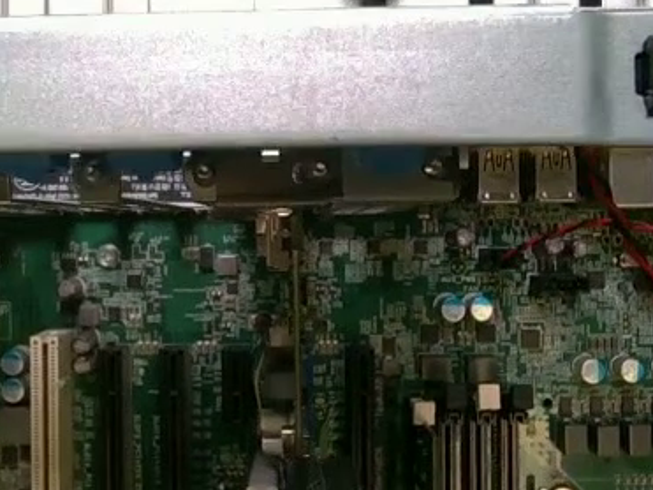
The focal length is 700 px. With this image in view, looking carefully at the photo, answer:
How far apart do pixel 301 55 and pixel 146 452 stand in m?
0.19

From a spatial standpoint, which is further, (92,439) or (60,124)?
(92,439)

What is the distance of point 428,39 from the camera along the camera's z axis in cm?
8.2

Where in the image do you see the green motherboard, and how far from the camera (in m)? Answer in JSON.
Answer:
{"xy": [161, 300], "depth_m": 0.233}

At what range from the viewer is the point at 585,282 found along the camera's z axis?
0.755 ft

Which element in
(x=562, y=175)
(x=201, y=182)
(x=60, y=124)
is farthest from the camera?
(x=562, y=175)

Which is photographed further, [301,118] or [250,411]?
[250,411]

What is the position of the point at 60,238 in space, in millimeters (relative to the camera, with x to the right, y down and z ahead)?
(-91, -2, 230)

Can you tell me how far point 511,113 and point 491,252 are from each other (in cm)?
15.1

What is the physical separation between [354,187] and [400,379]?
12.7 centimetres

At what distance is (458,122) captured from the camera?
83 mm

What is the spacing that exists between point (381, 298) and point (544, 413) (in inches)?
2.62

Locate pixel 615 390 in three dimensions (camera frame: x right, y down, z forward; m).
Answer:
(0.096, 0.048, 0.242)

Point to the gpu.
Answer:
(298, 371)

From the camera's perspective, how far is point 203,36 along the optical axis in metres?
0.08

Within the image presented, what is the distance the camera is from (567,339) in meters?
0.24

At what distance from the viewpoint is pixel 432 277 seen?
0.781 ft

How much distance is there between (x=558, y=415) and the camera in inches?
9.47

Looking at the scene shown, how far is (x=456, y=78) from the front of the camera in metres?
0.08
